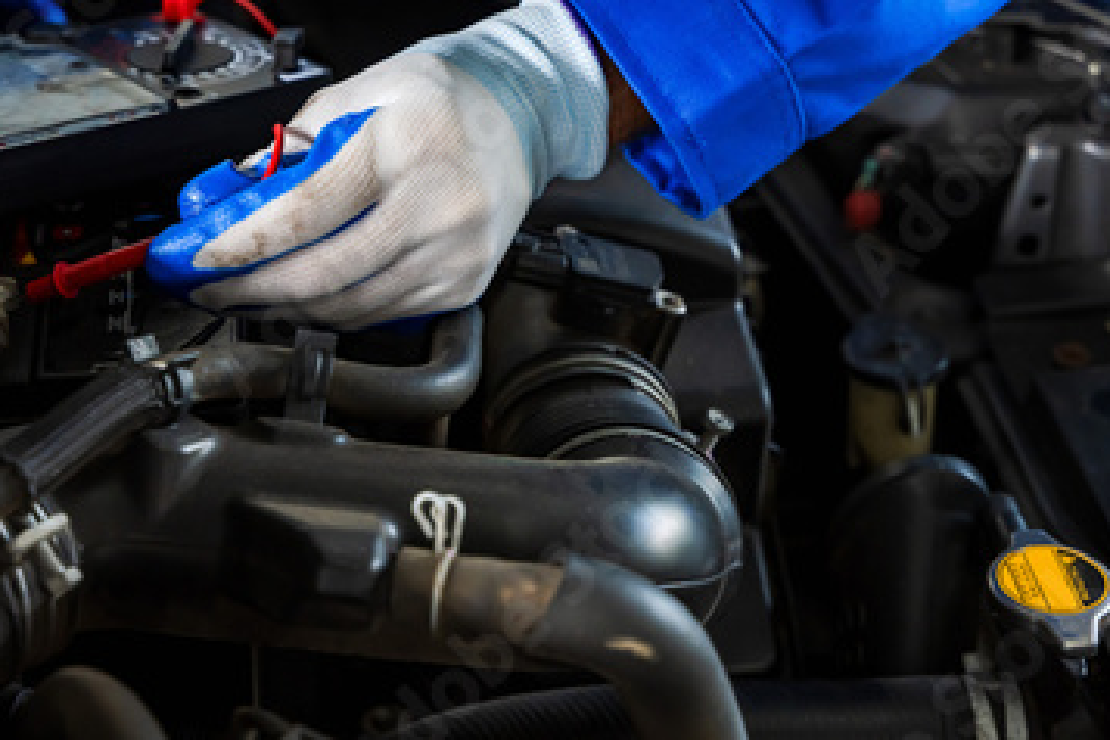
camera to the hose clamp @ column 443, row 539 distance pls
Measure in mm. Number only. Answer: 660
